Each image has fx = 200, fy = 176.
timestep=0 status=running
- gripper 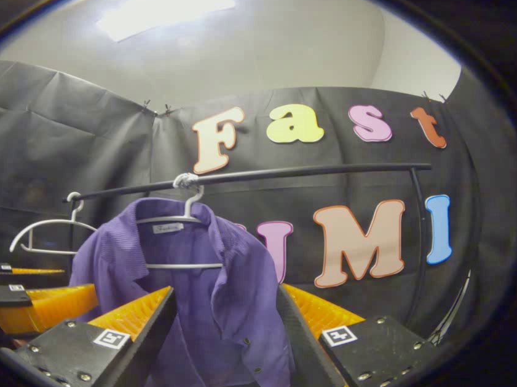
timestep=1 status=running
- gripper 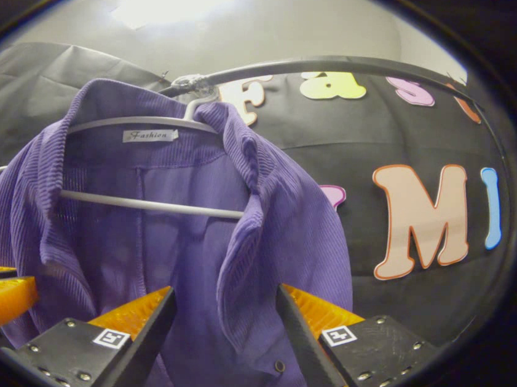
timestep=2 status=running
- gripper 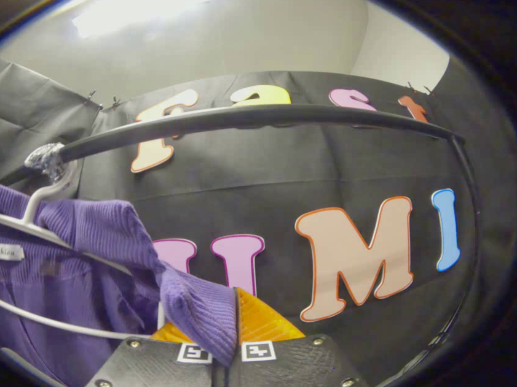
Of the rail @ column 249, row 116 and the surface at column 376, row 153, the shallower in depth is the rail @ column 249, row 116.
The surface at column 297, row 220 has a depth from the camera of 409 mm.
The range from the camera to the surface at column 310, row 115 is 130 mm.
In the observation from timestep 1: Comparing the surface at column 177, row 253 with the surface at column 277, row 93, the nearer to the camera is the surface at column 177, row 253.
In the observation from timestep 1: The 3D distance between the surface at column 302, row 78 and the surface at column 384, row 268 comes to 763 mm.
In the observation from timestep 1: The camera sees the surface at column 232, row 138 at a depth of 152 mm.
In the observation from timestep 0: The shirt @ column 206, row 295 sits 305 mm from the camera.
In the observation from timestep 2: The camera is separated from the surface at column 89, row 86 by 595 mm.
